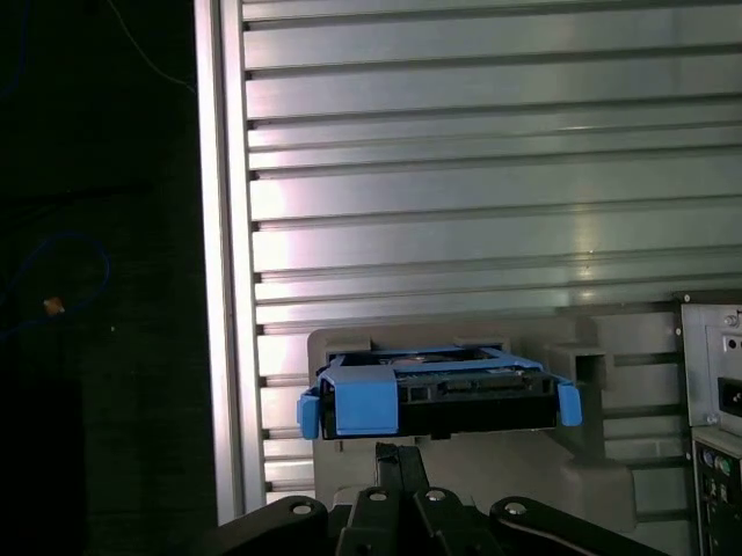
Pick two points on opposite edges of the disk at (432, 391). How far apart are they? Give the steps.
Physical size ≈ 11.5 cm
Edges: (299, 398), (574, 384)
Size in pixels = √((574 - 299)² + (398 - 384)²) = 275 px
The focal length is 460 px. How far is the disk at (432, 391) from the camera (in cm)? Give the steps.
Distance from the camera = focal length × physical size / size in pixels = 460 × 11.5 / 275 = 19.2 cm
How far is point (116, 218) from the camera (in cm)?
117.2
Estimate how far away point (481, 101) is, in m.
0.355
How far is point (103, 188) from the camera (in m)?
1.164
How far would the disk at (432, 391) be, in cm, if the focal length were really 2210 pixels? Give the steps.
Distance from the camera = focal length × physical size / size in pixels = 2210 × 11.5 / 275 = 92.4 cm
